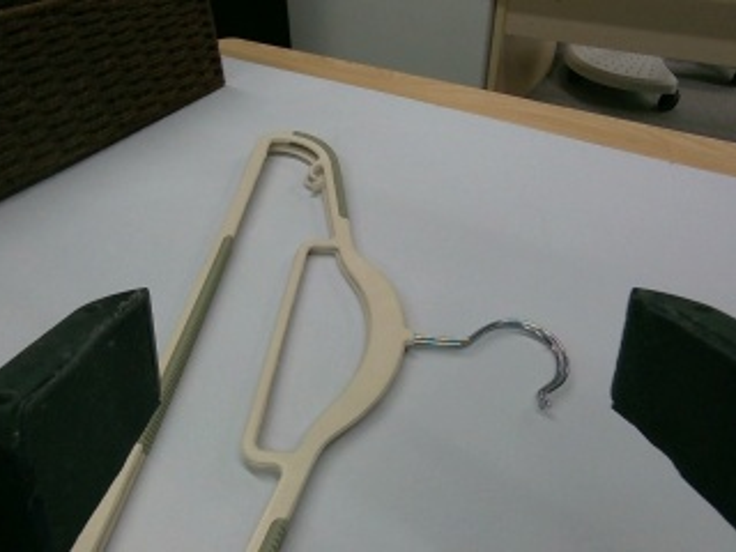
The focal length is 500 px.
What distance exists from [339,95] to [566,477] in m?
0.407

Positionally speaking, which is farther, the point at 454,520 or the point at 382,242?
the point at 382,242

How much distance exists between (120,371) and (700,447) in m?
0.091

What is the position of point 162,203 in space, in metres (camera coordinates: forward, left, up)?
(0.379, 0.160, 0.056)

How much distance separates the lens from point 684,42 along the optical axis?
122.2 centimetres

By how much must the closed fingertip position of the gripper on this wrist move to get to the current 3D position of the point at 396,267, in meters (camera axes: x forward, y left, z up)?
(0.204, -0.015, 0.011)

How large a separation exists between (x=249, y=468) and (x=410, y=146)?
0.294 metres

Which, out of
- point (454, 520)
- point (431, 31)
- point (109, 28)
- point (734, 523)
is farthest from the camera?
point (431, 31)

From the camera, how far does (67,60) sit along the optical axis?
38.9cm

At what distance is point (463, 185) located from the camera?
379mm

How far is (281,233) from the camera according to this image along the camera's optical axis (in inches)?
13.62

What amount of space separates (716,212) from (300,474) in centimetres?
31.7

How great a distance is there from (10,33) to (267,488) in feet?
1.230

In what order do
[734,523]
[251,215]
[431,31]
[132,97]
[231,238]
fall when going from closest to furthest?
[734,523]
[231,238]
[251,215]
[132,97]
[431,31]

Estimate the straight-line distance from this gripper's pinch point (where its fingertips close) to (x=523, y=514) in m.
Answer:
0.144

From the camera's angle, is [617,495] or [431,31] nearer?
[617,495]

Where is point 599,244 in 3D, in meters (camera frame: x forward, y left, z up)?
(0.325, -0.146, 0.020)

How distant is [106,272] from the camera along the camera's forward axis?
322mm

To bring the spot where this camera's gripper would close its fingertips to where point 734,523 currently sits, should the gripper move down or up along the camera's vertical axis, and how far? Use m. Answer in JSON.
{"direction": "down", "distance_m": 0.029}

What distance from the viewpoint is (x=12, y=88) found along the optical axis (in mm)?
363

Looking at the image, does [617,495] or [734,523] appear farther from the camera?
[617,495]

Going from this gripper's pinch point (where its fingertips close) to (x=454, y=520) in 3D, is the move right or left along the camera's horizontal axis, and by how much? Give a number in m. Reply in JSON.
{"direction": "right", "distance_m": 0.032}

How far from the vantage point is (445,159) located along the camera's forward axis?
0.407m

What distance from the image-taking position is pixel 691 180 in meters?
0.370

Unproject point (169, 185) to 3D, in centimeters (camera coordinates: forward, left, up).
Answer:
(39.6, 16.2, 7.4)

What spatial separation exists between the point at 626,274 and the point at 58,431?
1.019 feet

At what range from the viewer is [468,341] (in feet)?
0.887
